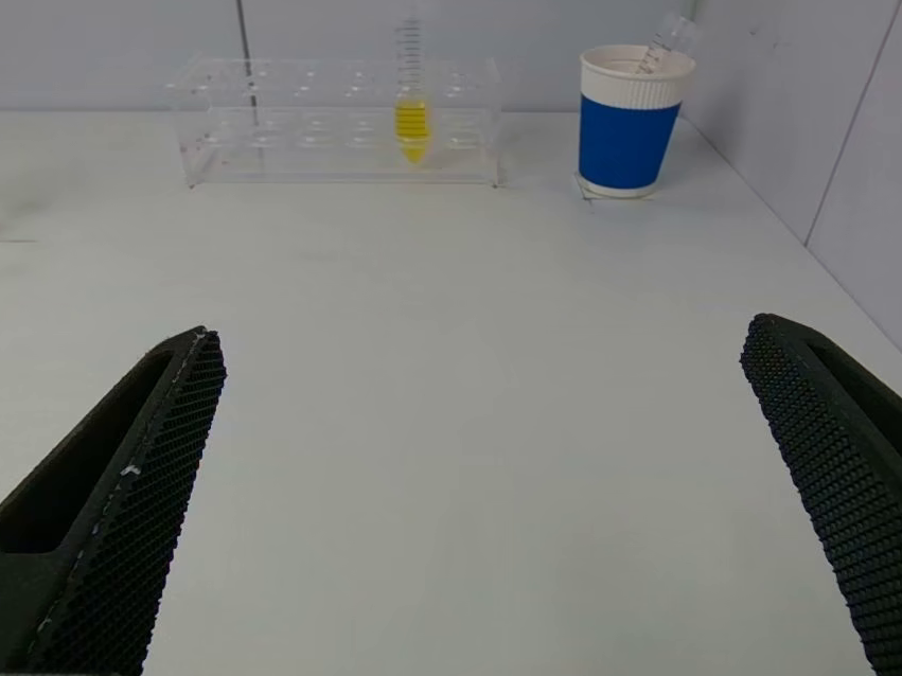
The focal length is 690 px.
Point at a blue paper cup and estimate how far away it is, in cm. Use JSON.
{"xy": [630, 101], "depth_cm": 45.7}
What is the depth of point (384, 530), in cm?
27.0
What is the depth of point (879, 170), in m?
0.380
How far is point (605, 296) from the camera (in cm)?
40.4
